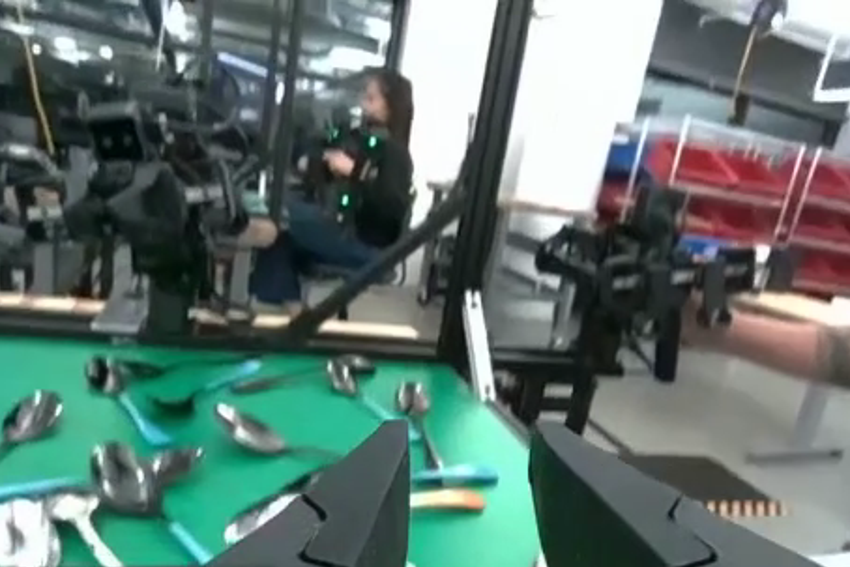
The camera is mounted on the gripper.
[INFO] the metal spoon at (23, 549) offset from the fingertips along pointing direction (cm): 18.2
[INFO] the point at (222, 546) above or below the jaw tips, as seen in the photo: below
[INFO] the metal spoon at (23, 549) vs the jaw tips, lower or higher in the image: lower
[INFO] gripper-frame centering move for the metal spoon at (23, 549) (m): left: 0.232 and down: 0.171
